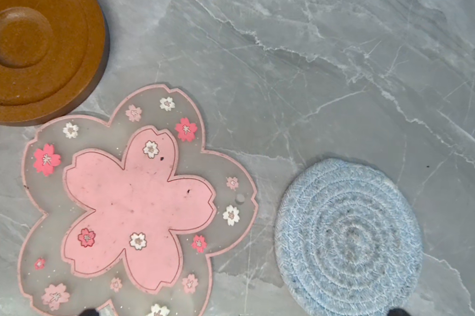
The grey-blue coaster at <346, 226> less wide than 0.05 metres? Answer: no
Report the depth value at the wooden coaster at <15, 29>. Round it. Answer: 0.21 metres
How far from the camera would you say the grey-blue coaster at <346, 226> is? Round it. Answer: 0.22 metres
